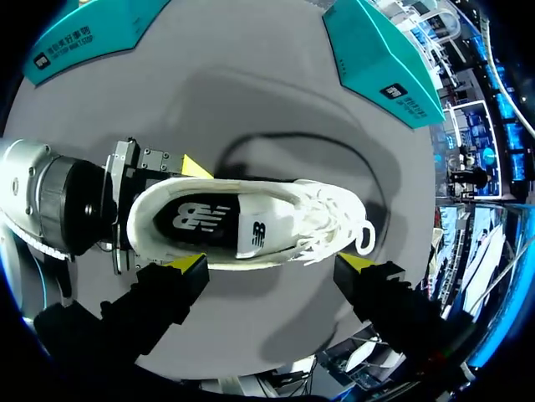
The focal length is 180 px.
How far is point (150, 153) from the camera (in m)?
0.14
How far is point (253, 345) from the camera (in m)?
0.23
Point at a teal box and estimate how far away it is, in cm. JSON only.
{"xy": [379, 64], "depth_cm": 20.7}
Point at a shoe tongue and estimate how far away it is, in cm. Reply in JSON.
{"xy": [257, 217], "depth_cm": 14.0}
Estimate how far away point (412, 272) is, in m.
0.44
